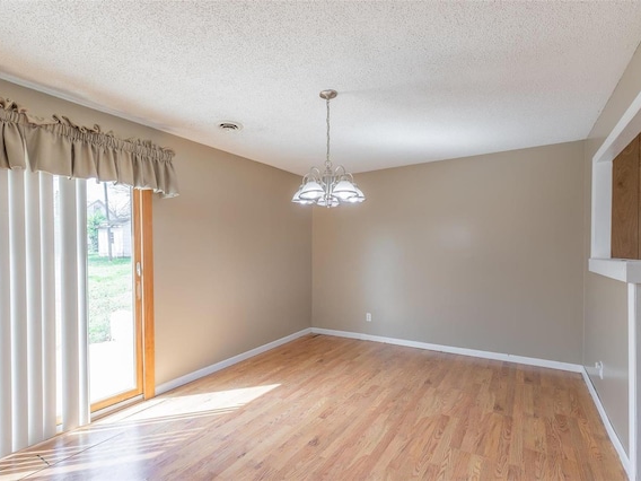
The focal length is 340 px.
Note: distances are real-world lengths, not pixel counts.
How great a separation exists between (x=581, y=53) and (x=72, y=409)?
13.5ft

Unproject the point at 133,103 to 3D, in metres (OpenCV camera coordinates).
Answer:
(-1.45, -1.06, 2.61)

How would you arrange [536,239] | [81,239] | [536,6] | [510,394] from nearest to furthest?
1. [536,6]
2. [81,239]
3. [510,394]
4. [536,239]

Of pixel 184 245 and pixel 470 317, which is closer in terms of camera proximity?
pixel 184 245

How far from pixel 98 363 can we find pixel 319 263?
3.22m

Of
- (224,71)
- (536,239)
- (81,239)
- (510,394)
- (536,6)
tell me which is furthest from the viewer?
(536,239)

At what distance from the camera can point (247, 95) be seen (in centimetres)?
249

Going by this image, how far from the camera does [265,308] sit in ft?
14.7

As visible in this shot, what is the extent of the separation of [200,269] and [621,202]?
13.6 ft

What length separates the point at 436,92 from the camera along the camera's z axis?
2.48 metres

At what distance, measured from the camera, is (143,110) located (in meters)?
2.73

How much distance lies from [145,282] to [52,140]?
1.33 metres

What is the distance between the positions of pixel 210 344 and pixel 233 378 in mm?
438

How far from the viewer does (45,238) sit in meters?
2.37

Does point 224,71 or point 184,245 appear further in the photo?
point 184,245

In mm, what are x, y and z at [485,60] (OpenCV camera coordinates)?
(978, -1069, 2081)

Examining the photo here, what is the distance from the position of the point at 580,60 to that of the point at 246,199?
10.8 feet

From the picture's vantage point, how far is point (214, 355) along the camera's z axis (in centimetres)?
373

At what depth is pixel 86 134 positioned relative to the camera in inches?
99.0

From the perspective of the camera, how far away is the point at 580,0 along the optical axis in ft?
5.20

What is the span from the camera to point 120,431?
8.27 ft

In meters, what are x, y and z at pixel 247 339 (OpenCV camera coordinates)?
(-0.90, 1.21, 4.19)

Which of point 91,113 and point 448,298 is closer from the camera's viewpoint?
point 91,113
